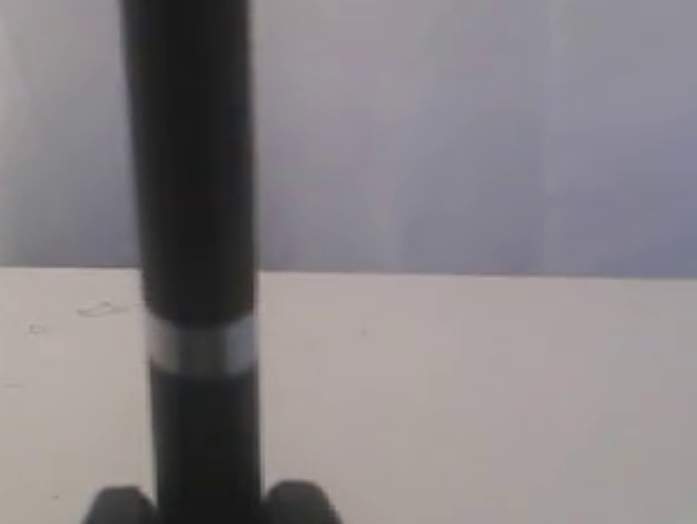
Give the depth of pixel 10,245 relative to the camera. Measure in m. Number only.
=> 0.623
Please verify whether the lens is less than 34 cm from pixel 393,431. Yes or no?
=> no
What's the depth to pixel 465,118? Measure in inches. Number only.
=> 21.1
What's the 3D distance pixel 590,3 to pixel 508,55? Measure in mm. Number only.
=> 39
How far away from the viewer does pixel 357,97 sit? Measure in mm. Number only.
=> 537
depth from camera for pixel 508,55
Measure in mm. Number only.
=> 517
